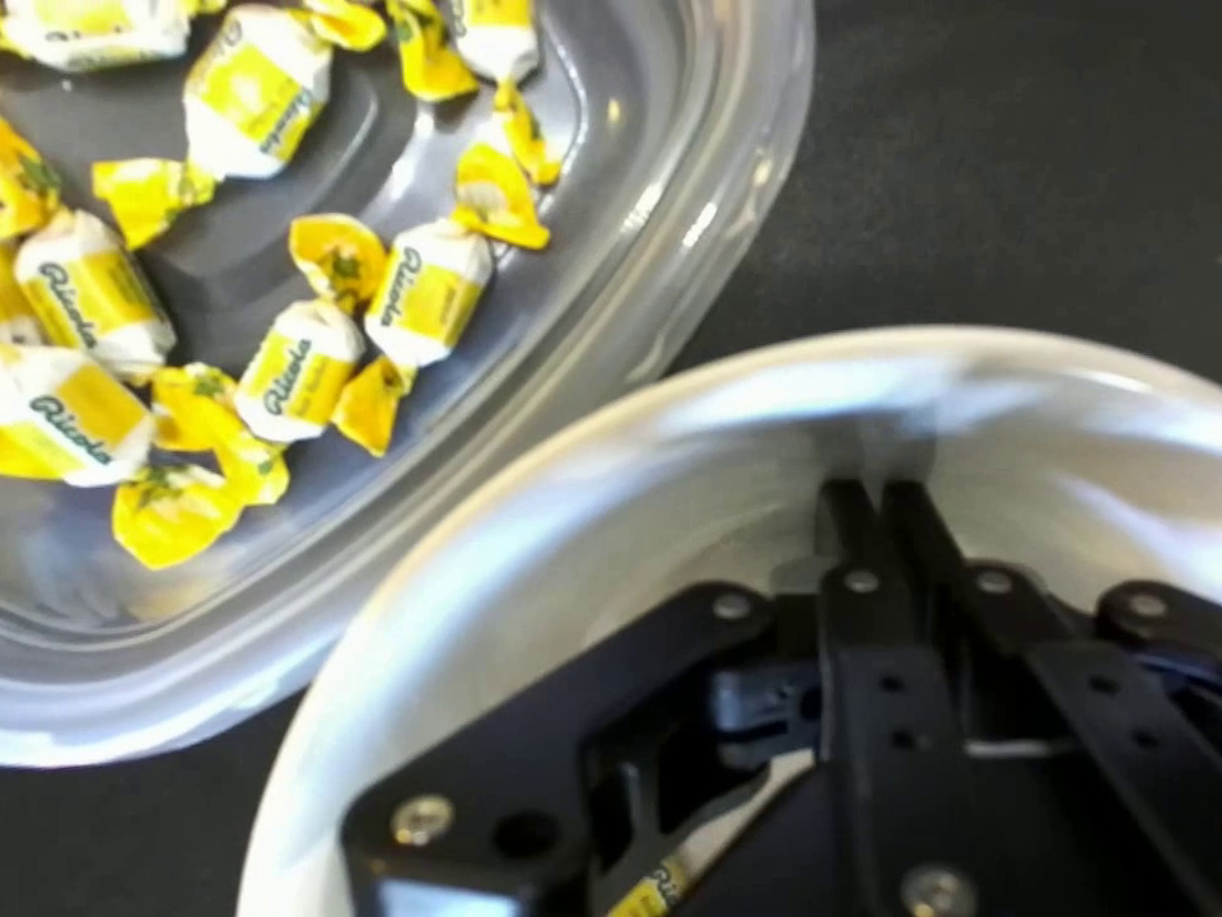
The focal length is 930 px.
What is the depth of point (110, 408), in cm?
15.5
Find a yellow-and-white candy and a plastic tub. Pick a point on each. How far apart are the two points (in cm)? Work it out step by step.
Yellow-and-white candy: at (56, 405), depth ≈ 15.0 cm
Plastic tub: at (79, 660), depth ≈ 15.3 cm
Difference in the image plane ≈ 4.2 cm
Depth difference = 15.3 - 15.0 = 0.3 cm
Straight-line distance = √(difference in the image plane² + depth difference²) = √(4.2² + 0.3²) = 4.2 cm
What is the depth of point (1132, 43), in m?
0.18
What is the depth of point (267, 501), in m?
0.17
